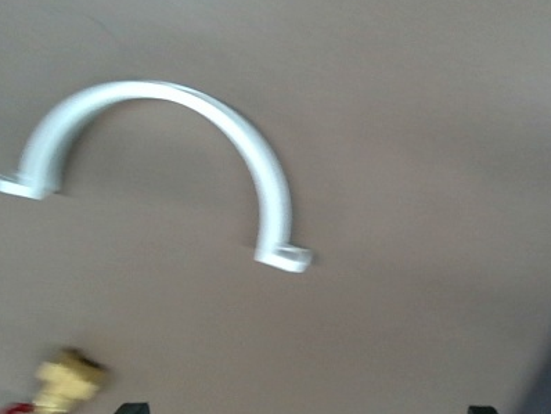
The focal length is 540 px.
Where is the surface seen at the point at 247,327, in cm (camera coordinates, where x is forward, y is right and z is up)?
(38.6, -2.0, -8.6)

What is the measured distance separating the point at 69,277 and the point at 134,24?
0.592ft

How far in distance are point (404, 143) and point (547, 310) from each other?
0.510 feet

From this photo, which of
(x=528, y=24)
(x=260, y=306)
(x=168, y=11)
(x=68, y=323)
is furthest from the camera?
(x=68, y=323)

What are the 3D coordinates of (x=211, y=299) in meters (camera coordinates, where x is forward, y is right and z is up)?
(0.384, -0.044, -0.066)

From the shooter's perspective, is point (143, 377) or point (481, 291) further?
point (143, 377)

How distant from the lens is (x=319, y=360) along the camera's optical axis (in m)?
0.385

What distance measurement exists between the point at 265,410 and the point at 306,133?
21.3 centimetres

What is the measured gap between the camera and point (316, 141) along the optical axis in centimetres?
34.0

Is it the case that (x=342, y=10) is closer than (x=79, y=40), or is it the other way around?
(x=342, y=10)

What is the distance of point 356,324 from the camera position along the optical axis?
37.2cm

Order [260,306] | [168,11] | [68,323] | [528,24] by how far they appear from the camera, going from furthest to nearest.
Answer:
[68,323] > [260,306] > [168,11] > [528,24]

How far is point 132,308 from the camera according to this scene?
395 mm

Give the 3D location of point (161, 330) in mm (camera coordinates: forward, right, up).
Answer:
(397, -82, -90)

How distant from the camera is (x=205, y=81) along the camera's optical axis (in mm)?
340

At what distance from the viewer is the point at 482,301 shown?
0.353m

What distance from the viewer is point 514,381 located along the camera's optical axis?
367 mm

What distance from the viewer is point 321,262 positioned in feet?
1.190

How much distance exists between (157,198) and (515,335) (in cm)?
26.4

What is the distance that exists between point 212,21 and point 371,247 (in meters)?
0.172

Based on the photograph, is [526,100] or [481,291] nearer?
[526,100]

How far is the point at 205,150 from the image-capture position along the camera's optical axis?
0.353 m

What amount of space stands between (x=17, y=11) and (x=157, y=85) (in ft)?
0.324
